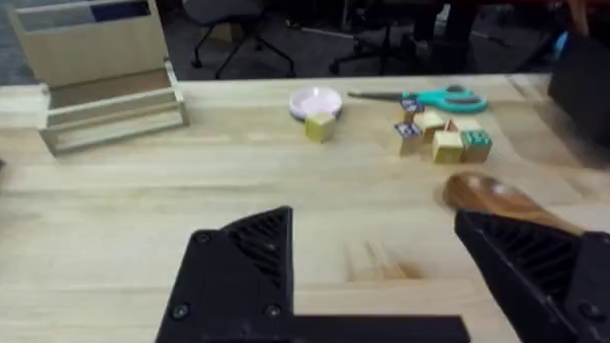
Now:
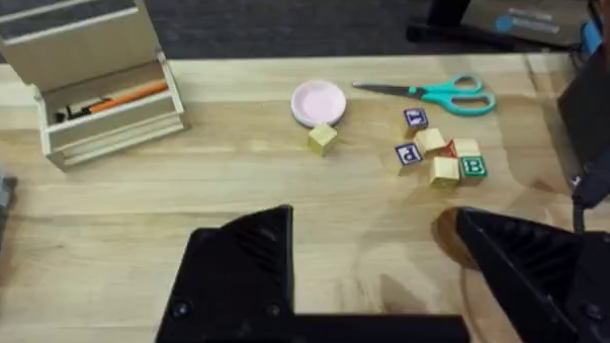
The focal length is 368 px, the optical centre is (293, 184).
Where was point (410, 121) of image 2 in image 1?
[406, 108]
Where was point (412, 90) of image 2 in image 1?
[405, 94]
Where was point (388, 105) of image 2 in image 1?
[384, 107]
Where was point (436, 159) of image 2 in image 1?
[437, 132]
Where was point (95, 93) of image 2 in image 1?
[100, 92]
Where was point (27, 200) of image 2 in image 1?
[10, 179]
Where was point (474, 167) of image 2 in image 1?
[478, 138]
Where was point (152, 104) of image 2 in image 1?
[154, 97]
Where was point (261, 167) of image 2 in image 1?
[258, 151]
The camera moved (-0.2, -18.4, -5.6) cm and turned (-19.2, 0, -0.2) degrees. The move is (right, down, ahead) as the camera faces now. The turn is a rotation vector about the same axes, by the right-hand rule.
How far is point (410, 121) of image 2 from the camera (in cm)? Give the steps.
Same point in image 1: (406, 108)
Lens distortion: small
Without the rotation = (406, 108) rotated by (19.2, 0, 0.2) degrees = (422, -35)
Disparity in y = -35 - 121 = -156 px
Pixels from centre = -35 - 184 = -219 px
Depth = (focal length * move down - pixels from centre * move ahead) / disparity = (368 * (-18.4) - (-219) * (-5.6)) / (-156) = (-6771.2 - 1226.4) / (-156) = -7997.6 / (-156) = 51.3 cm
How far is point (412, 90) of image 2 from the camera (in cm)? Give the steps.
Same point in image 1: (405, 94)
Lens distortion: small
Without the rotation = (405, 94) rotated by (19.2, 0, 0.2) degrees = (423, -54)
Disparity in y = -54 - 90 = -144 px
Pixels from centre = -54 - 184 = -238 px
Depth = (focal length * move down - pixels from centre * move ahead) / disparity = (368 * (-18.4) - (-238) * (-5.6)) / (-144) = (-6771.2 - 1332.8) / (-144) = -8104 / (-144) = 56.3 cm
